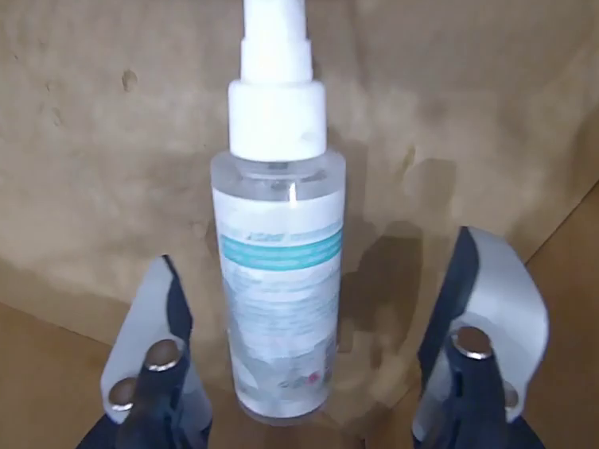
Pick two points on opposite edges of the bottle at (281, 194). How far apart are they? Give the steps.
Real span ≈ 3.5 cm
Edges: (212, 194), (344, 194)
Apparent span = 344 − 212 = 132 px
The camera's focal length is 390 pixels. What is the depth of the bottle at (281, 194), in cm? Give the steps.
Depth = focal length × real span ÷ apparent span = 390 × 3.5 ÷ 132 = 10.3 cm
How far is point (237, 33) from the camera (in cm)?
11.8
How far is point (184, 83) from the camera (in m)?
0.125
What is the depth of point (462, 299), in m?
0.090
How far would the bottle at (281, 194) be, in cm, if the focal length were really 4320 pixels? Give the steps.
Depth = focal length × real span ÷ apparent span = 4320 × 3.5 ÷ 132 = 114.5 cm
